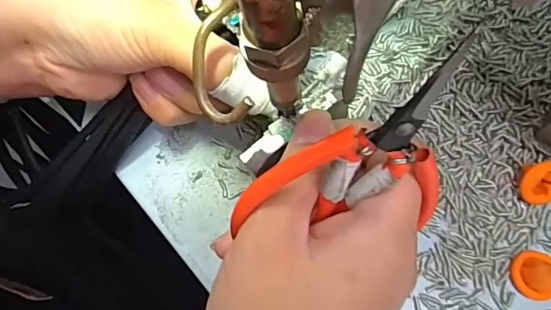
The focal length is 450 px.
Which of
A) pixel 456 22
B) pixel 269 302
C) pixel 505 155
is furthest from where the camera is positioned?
pixel 456 22

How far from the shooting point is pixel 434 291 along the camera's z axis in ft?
0.636

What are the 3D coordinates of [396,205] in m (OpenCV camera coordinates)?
(0.038, 0.016, 0.143)

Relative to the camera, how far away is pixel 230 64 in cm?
16.4

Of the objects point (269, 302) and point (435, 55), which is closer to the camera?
point (269, 302)

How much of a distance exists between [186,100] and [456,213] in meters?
0.128

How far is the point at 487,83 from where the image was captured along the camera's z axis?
21.7 cm

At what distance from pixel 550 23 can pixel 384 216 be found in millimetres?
155

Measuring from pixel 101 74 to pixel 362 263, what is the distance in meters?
0.125

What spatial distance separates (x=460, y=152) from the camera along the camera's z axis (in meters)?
0.209

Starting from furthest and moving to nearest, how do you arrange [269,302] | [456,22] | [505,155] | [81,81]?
[456,22] → [505,155] → [81,81] → [269,302]

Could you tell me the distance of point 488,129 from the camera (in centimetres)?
21.0

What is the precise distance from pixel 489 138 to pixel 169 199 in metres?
0.153

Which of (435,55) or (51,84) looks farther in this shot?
(435,55)

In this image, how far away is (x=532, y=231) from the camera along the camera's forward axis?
0.196 m

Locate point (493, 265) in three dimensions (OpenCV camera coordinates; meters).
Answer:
(0.094, 0.048, 0.194)

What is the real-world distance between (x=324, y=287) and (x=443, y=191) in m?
0.097

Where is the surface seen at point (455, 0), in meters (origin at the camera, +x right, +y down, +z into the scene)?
(0.092, -0.080, 0.232)

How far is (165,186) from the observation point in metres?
0.221

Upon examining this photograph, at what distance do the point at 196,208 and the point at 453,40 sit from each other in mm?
151

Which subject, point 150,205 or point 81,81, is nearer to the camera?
point 81,81

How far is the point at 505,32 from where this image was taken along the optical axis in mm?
224

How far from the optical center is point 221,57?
0.163 m
